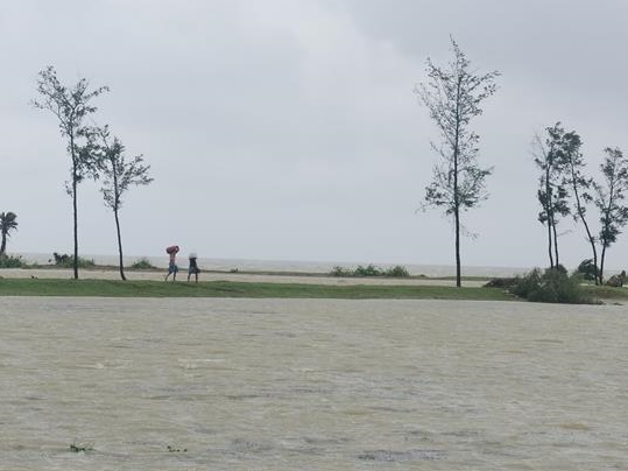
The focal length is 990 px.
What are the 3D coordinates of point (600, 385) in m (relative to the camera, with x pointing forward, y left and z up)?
(18.66, -5.44, -2.85)

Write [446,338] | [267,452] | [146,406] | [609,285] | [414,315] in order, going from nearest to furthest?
[267,452] < [146,406] < [446,338] < [414,315] < [609,285]

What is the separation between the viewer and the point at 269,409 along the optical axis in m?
14.7

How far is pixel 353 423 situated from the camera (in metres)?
13.8

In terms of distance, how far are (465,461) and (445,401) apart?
4596 millimetres

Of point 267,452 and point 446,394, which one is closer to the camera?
point 267,452

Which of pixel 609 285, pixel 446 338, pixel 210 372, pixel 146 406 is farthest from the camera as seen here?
pixel 609 285

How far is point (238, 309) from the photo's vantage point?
3662 centimetres

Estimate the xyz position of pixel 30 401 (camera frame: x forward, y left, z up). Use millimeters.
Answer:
(14675, 4171, -2447)

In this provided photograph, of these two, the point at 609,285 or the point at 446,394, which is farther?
the point at 609,285

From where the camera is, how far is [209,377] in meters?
18.0

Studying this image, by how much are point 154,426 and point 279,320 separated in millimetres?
19006

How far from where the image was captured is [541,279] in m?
53.8

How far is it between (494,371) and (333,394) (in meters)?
5.10

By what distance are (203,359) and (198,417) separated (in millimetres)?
6694

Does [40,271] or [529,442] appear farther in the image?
[40,271]

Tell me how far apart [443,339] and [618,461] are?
50.7 ft

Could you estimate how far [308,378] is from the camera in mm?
18312

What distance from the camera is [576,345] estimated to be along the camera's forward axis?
2651 centimetres

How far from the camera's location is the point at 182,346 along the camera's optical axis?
2290cm

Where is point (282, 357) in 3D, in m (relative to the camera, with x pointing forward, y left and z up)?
(21.48, 0.68, -2.64)

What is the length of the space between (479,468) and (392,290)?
4052 centimetres

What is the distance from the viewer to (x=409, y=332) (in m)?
29.1
